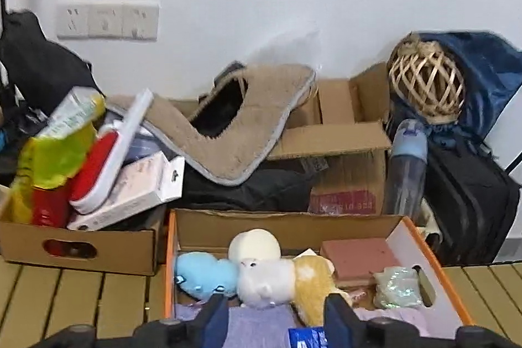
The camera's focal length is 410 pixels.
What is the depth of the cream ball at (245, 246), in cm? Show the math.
Real size: about 6.2 cm
Edge pixels: (228, 249), (278, 242)
Size in pixels = sqrt((278 - 228)^2 + (249 - 242)^2) = 50 px
Distance = focal length * real size / size in pixels = 410 * 6.2 / 50 = 50.8 cm
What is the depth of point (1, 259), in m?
0.470
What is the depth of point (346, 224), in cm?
56.0
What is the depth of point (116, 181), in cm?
51.1
